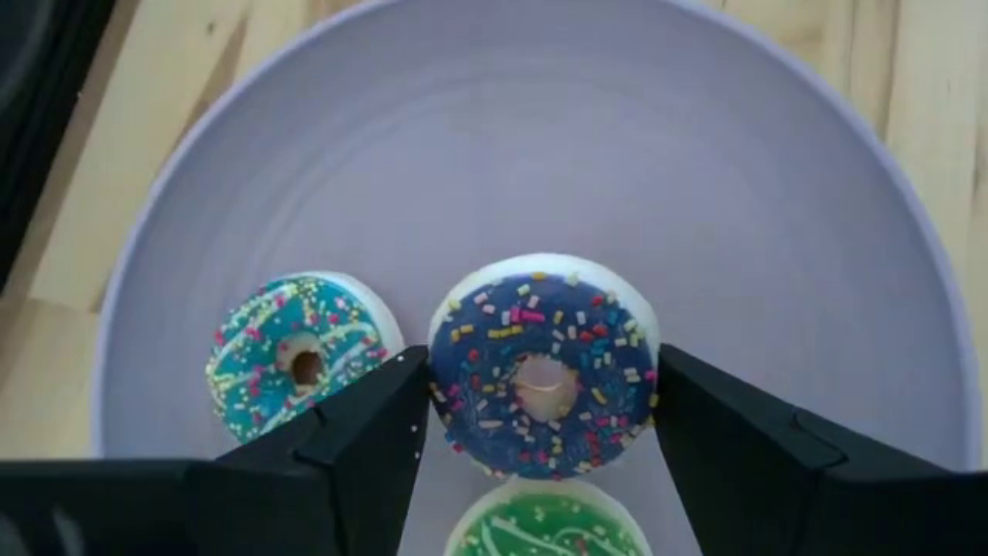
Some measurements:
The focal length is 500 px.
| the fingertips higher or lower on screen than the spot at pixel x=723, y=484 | higher |
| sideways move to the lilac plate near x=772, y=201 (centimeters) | right 4.8 |
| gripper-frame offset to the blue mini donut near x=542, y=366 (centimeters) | left 0.1; up 0.8; back 1.3 |
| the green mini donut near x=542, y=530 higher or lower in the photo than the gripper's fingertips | lower |
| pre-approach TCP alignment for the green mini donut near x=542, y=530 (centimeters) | left 0.2; down 1.8 |
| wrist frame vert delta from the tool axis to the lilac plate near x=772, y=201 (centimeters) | up 3.6 |
